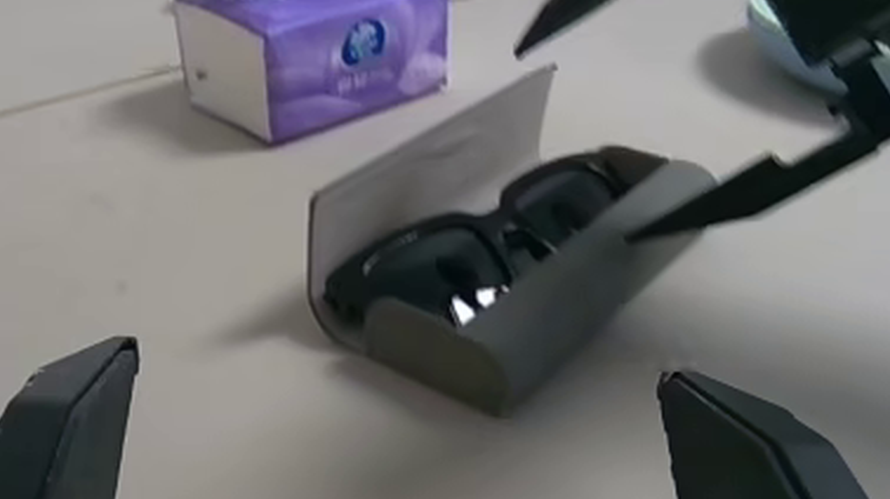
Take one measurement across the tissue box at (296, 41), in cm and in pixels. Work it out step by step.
True size ≈ 15.1 cm
Edge pixels: (181, 64), (449, 11)
Size in pixels = √((449 − 181)² + (64 − 11)²) = 273 px
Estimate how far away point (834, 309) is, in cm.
34.0
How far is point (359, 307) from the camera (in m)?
0.331
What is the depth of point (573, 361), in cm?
32.7
